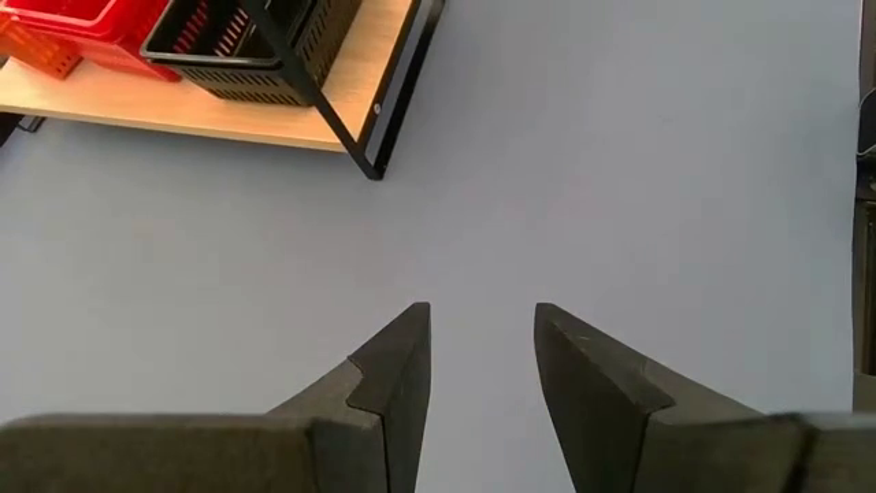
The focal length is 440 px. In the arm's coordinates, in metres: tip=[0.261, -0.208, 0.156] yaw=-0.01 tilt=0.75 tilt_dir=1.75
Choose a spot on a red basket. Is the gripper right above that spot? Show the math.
Red basket: pixel (107, 26)
Going straight down, the gripper lands at: (509, 388)
Offset right in the image ≈ -0.251 m
Offset up in the image ≈ 0.228 m
Image right, in the arm's axes = (cos(yaw), sin(yaw)) = (cos(-0.01), sin(-0.01)) = (1.000, -0.010)
Image up, in the arm's axes = (-sin(yaw), cos(yaw)) = (0.010, 1.000)
Move = offset right * image right + offset up * image up = -0.251 * (1.000, -0.010) + 0.228 * (0.010, 1.000) = (-0.249, 0.231) m
New position = tip + move = (0.261, -0.208) + (-0.249, 0.231) = (0.012, 0.023) m
Length of the move = sqrt((-0.249)^2 + 0.231^2) = 0.340 m
Lined up (within 0.02 m)? 0.340 >= 0.02, so no
